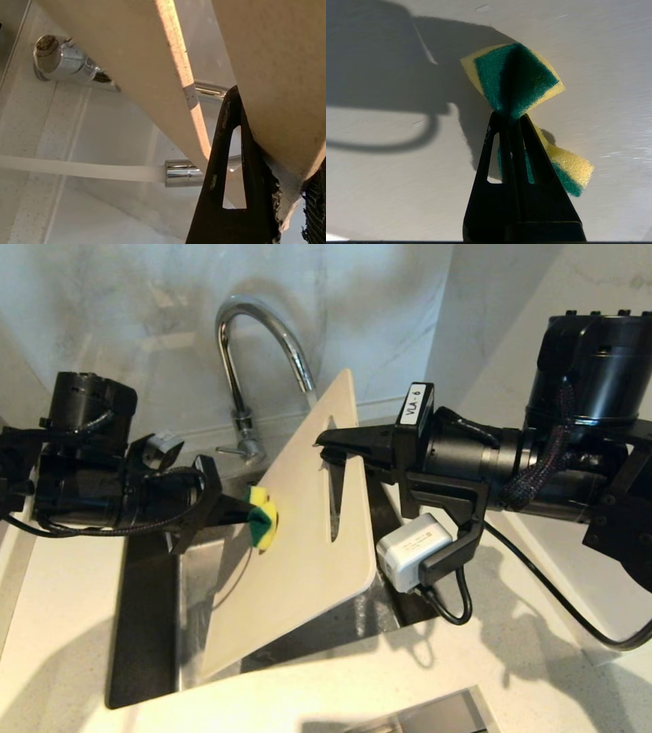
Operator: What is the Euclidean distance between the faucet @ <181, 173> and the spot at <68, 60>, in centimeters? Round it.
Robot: 23 cm
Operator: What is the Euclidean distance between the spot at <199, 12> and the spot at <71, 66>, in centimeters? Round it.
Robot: 21 cm
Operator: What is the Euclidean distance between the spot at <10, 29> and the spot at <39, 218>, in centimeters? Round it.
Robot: 25 cm
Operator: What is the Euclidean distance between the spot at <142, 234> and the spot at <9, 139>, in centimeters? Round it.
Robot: 21 cm
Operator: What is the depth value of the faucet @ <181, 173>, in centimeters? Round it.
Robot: 34 cm
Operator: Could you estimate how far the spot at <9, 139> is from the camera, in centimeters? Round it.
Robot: 52 cm
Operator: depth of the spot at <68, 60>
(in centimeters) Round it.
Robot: 49 cm
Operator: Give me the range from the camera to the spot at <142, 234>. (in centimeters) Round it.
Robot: 54 cm
